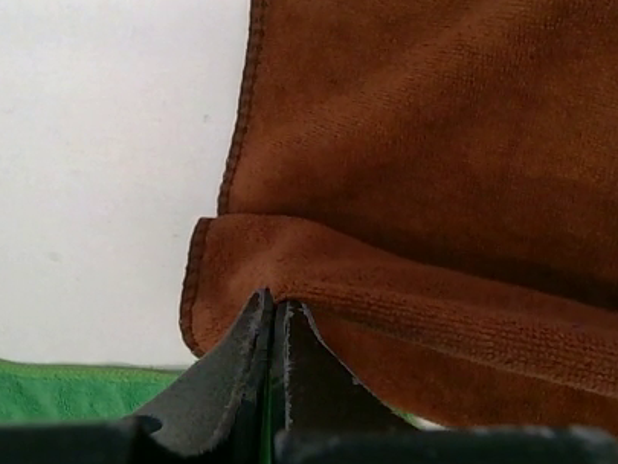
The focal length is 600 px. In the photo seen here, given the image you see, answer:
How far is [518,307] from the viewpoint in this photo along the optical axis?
140 mm

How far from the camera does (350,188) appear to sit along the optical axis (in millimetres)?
182

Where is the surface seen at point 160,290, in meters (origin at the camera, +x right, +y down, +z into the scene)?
(-0.057, 0.022, 0.233)

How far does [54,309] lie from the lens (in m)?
0.26

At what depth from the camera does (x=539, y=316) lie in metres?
0.14

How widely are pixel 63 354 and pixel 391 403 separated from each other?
0.15 meters

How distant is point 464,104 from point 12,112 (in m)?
0.17

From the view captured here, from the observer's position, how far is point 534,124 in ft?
0.52

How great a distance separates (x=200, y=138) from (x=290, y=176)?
0.04 metres

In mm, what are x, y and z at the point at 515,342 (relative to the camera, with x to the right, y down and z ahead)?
(46, 25, 135)

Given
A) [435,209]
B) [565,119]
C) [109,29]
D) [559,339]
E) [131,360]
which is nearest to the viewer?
[559,339]

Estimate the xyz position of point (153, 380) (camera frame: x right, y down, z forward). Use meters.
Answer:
(-0.063, 0.060, 0.246)

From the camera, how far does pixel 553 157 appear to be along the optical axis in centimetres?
15.9

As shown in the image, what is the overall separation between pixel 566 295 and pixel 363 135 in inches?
2.92

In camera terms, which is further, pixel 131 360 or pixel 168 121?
pixel 131 360

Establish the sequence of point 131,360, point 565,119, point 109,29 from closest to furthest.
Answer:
point 565,119 < point 109,29 < point 131,360

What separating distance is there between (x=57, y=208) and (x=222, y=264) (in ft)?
0.29

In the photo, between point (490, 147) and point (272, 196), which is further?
point (272, 196)

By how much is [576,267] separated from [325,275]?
0.07 m

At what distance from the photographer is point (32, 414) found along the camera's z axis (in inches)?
10.99

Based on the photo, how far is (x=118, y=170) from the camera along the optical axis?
0.728 feet

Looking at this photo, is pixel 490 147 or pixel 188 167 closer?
pixel 490 147

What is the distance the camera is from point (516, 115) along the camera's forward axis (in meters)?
0.16
